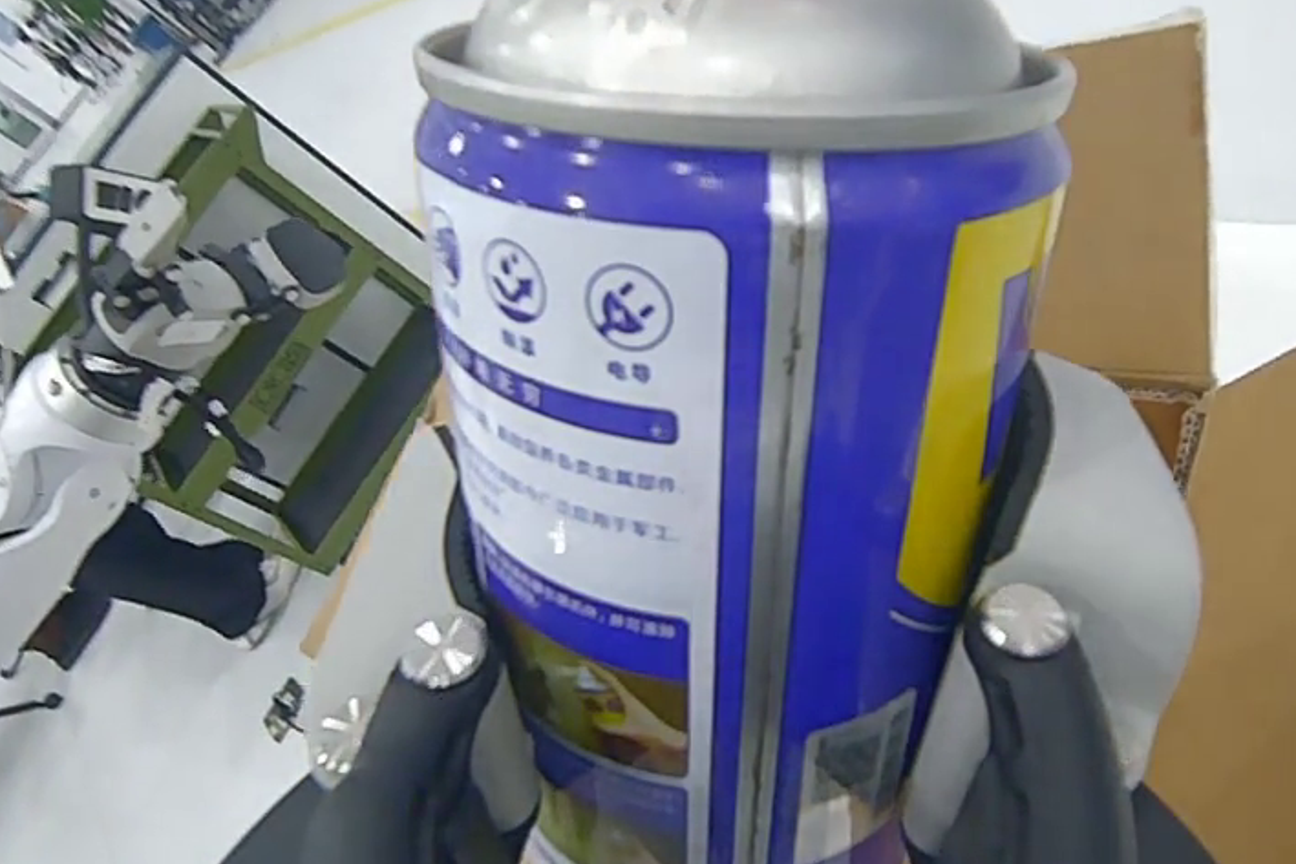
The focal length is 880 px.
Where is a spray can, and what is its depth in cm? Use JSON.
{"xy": [743, 161], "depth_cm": 6.7}
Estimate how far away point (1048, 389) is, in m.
0.101
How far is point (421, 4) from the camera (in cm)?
394.8
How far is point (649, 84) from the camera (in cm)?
6.7
